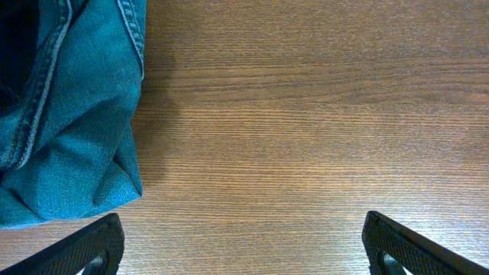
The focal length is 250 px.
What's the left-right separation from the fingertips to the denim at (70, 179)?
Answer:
10.8 cm to the left.
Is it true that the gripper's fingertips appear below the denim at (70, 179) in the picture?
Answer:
Yes.
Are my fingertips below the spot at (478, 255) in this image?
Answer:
No.
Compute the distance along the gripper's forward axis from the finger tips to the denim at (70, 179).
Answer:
5.6 cm.
